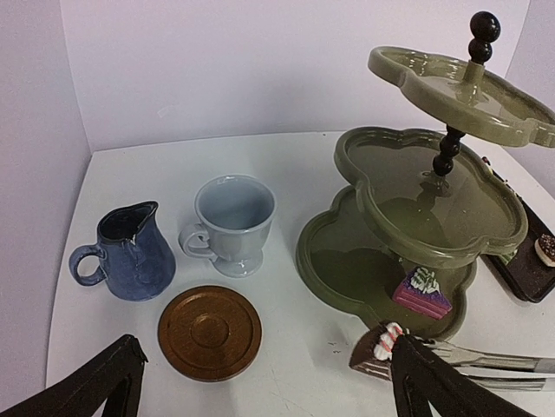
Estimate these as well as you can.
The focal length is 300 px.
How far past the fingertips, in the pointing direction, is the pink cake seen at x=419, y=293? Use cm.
17.1 cm more.
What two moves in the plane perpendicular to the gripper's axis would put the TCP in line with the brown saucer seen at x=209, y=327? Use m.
Move 0.064 m to the left and 0.156 m down.
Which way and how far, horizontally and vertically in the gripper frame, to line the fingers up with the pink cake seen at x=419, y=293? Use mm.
To line the gripper up with the pink cake seen at x=419, y=293 in its own frame, it should move 176 mm to the right and 139 mm down.
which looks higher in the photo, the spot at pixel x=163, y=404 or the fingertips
In the photo, the fingertips appear higher than the spot at pixel x=163, y=404.
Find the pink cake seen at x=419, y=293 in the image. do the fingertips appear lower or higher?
The fingertips are lower in the image.
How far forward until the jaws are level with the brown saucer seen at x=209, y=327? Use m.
That'd be 0.145 m.
